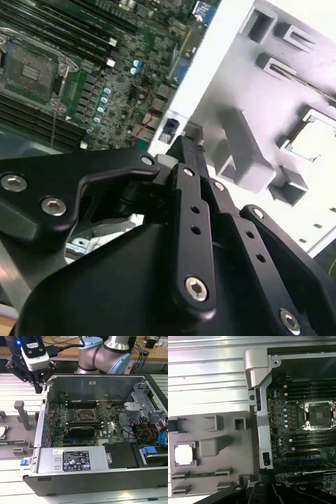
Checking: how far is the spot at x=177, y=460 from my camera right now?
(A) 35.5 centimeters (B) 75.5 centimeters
(A) 35.5 centimeters

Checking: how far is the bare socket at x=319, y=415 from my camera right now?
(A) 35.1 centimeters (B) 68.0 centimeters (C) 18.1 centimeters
(A) 35.1 centimeters

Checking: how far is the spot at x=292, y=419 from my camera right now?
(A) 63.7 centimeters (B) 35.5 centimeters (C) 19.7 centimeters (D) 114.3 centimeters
(B) 35.5 centimeters

